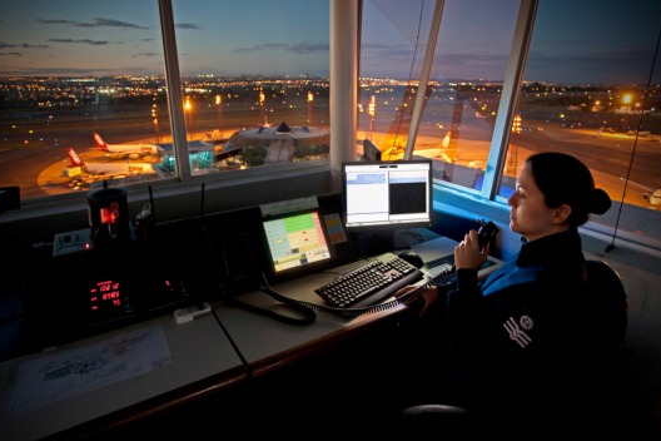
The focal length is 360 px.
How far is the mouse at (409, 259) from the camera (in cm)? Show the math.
Edge pixels: (399, 253), (422, 266)
Physical size ≈ 14.4 cm
Apparent size = √((422 − 399)² + (266 − 253)²) = 26 px
Depth = focal length × physical size ÷ apparent size = 360 × 14.4 ÷ 26 = 199.4 cm
